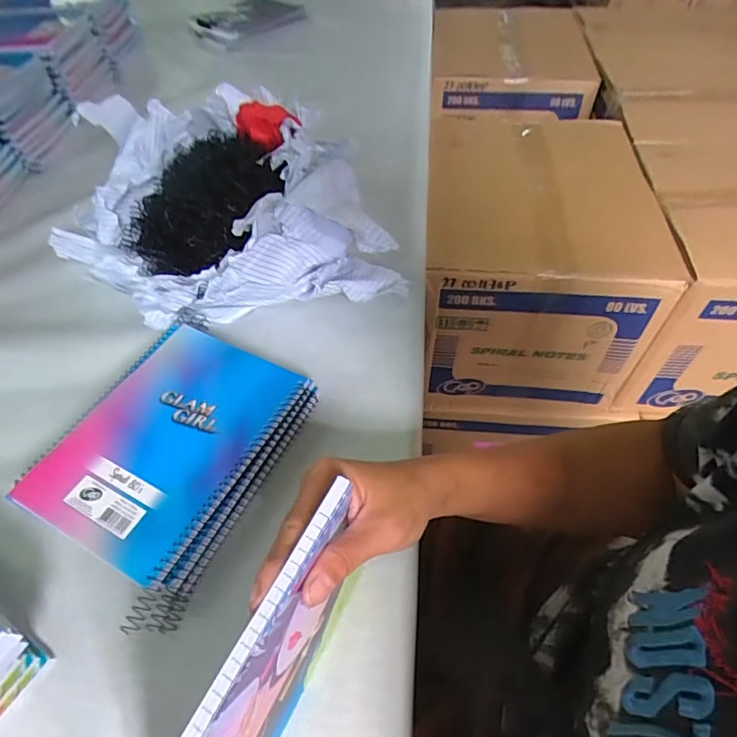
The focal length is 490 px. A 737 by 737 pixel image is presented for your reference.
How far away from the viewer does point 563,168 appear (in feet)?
2.95

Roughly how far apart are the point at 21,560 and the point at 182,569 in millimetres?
140

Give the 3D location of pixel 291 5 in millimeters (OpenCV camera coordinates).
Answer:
(-174, -820, 1104)

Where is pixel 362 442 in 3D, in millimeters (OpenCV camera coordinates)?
(-5, 67, 439)

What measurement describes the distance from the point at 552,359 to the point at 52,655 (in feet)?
2.17

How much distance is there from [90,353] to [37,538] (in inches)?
7.68

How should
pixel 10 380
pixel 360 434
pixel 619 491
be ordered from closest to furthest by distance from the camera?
pixel 619 491
pixel 360 434
pixel 10 380

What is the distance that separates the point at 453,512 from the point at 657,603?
0.391ft

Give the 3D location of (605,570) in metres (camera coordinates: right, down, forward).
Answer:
(0.203, 0.173, 0.418)

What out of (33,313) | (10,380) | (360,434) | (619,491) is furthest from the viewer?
(33,313)

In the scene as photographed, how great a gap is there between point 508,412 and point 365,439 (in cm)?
47.5

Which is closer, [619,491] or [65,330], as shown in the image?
[619,491]

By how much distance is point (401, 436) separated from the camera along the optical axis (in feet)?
1.41

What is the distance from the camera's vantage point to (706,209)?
0.68 meters

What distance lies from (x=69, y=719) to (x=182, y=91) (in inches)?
43.60

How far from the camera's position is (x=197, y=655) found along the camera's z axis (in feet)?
1.09

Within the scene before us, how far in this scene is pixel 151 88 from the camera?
1056 mm

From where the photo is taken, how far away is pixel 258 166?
1.688ft

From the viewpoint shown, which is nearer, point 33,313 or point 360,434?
point 360,434

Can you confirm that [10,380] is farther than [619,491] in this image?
Yes

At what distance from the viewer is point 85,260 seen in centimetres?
59.0

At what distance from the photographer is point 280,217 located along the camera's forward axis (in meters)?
0.46

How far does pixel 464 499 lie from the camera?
318mm
